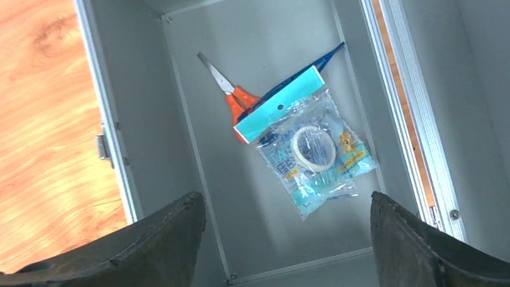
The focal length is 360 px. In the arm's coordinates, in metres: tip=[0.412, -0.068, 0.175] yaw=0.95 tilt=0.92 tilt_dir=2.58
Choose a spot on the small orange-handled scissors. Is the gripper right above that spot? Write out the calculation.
Small orange-handled scissors: pixel (237, 98)
Where the gripper would land: (306, 186)
Gap right in the image ≈ -0.059 m
Gap up in the image ≈ 0.074 m
Image right, in the arm's axes = (cos(yaw), sin(yaw)) = (cos(0.95), sin(0.95)) = (0.582, 0.813)
Image up, in the arm's axes = (-sin(yaw), cos(yaw)) = (-0.813, 0.582)
Move = gap right * image right + gap up * image up = -0.059 * (0.582, 0.813) + 0.074 * (-0.813, 0.582) = (-0.094, -0.005) m
Goal = tip + move = (0.412, -0.068) + (-0.094, -0.005) = (0.318, -0.073) m
Distance to move = sqrt((-0.094)^2 + (-0.005)^2) = 0.094 m
Lined up (within 0.02 m)? 0.094 >= 0.02, so no
